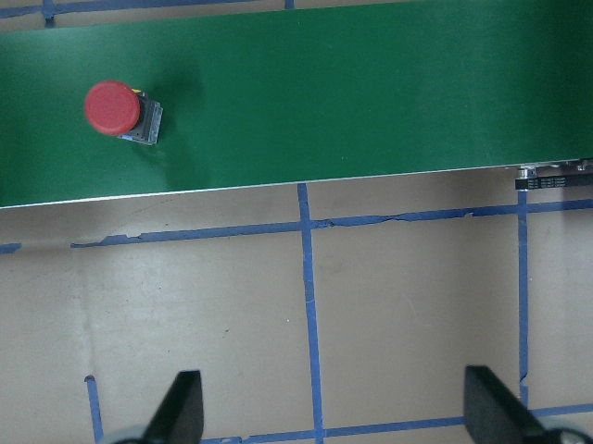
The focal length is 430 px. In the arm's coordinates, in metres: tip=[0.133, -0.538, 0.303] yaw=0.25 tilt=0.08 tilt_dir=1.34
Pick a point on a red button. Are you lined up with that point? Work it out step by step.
Red button: at (114, 108)
Going straight down, the gripper lands at: (300, 263)
Gap right in the picture ≈ -0.137 m
Gap up in the picture ≈ 0.137 m
Picture right, in the arm's axes = (cos(yaw), sin(yaw)) = (cos(0.25), sin(0.25)) = (0.969, 0.247)
Picture up, in the arm's axes = (-sin(yaw), cos(yaw)) = (-0.247, 0.969)
Move = gap right * picture right + gap up * picture up = -0.137 * (0.969, 0.247) + 0.137 * (-0.247, 0.969) = (-0.167, 0.099) m
Target = tip + move = (0.133, -0.538) + (-0.167, 0.099) = (-0.034, -0.439) m
Length of the move = sqrt((-0.167)^2 + 0.099^2) = 0.194 m
Lined up (within 0.02 m)? 0.194 >= 0.02, so no
